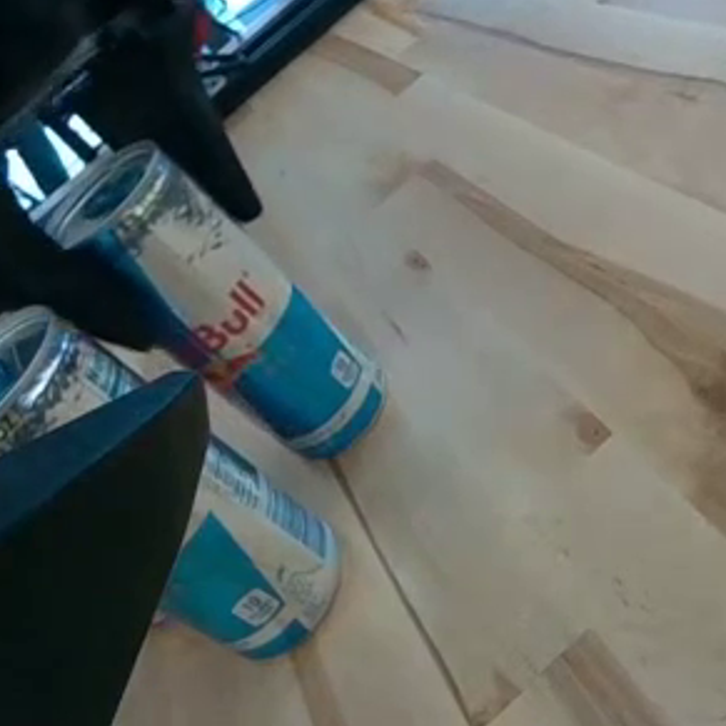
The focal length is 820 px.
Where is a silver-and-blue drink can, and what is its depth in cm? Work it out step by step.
Position in the image: (248, 333)
Opposite edges: (85, 173), (356, 438)
Span in pixels = sqrt((356 - 85)**2 + (438 - 173)**2) = 379 px
Physical span ~ 14.1 cm
Distance from the camera = focal length * physical span / span in pixels = 820 * 14.1 / 379 = 30.5 cm
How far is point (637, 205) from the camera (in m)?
0.33
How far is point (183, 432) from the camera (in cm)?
10.0
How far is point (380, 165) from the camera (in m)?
0.49
